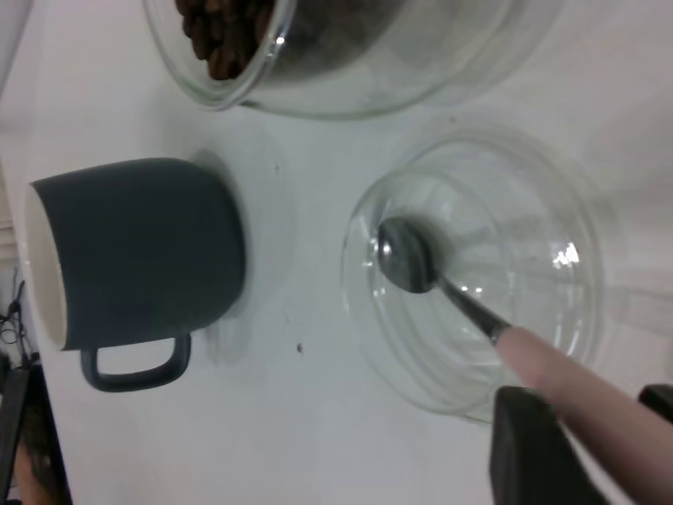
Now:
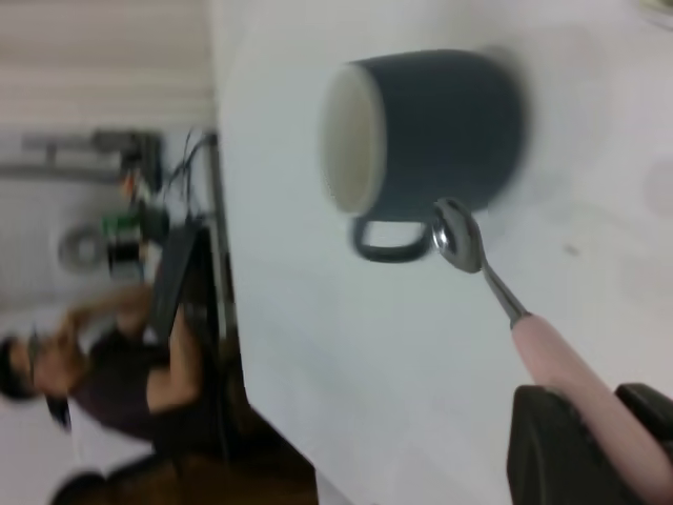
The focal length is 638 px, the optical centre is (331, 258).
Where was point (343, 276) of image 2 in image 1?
[137, 404]
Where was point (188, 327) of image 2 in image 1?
[36, 478]
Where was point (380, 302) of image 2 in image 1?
[169, 428]
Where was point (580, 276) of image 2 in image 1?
[308, 373]
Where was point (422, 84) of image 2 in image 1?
[108, 198]
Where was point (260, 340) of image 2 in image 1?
[85, 487]
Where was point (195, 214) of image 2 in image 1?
[29, 354]
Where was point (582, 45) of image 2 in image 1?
[265, 142]
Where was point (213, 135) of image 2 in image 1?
hidden
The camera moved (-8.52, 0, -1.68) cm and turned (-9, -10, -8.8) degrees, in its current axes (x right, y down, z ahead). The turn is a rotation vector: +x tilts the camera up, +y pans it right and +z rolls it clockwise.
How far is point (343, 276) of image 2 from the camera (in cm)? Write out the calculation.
In image 1: (137, 404)
Lens distortion: small
Without the rotation = (137, 404) rotated by (9, 10, 8.8) degrees = (245, 277)
Parallax in x = 245 - 343 = -98 px
Pixels from centre = 245 - 331 = -86 px
Depth = (focal length · move right - pixels from centre · move ahead) / parallax = (638 · (-8.52) - (-86) · (-1.68)) / (-98) = (-5435.76 - 144.48) / (-98) = -5580.24 / (-98) = 56.9 cm
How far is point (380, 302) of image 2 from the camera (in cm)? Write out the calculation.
In image 1: (169, 428)
Lens distortion: small
Without the rotation = (169, 428) rotated by (9, 10, 8.8) degrees = (271, 304)
Parallax in x = 271 - 380 = -109 px
Pixels from centre = 271 - 331 = -60 px
Depth = (focal length · move right - pixels from centre · move ahead) / parallax = (638 · (-8.52) - (-60) · (-1.68)) / (-109) = (-5435.76 - 100.8) / (-109) = -5536.56 / (-109) = 50.8 cm
